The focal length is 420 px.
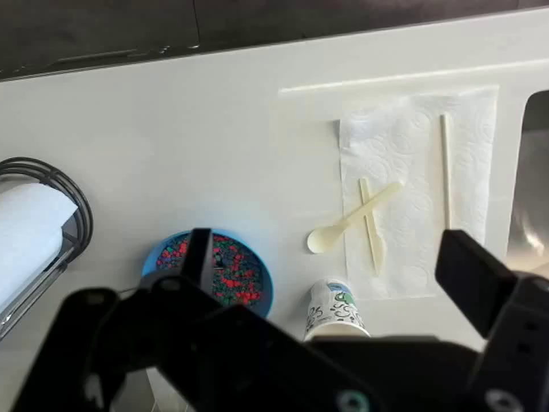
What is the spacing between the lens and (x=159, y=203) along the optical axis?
564 millimetres

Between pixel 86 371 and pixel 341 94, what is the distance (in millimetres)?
464

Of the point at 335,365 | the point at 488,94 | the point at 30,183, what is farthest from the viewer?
the point at 30,183

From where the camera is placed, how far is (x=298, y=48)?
483 millimetres

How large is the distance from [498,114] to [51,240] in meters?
0.545

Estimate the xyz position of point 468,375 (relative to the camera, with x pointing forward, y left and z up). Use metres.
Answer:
(0.087, -0.039, -0.034)

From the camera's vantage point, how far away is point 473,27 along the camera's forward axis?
471mm

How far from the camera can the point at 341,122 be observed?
0.511 meters

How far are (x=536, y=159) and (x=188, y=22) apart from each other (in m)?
1.085

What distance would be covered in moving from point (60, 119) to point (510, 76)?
1.765 feet

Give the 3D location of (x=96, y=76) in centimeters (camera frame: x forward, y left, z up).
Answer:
(50.1, 21.8, 15.8)

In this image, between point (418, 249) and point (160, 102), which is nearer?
point (160, 102)

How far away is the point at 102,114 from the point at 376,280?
428mm

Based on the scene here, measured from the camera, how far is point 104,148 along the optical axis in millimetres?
535

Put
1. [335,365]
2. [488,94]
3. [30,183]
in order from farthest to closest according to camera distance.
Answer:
[30,183] → [488,94] → [335,365]

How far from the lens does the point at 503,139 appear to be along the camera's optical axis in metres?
0.513

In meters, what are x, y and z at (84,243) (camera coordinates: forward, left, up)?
(0.570, 0.266, -0.053)

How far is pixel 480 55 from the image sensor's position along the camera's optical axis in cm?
48.0

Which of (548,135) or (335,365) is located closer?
(335,365)

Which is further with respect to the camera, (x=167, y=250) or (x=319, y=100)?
(x=167, y=250)

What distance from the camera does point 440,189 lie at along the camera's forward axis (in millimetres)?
539

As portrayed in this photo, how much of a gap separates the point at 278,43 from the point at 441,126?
214 mm

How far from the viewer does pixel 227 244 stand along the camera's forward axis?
0.554 m
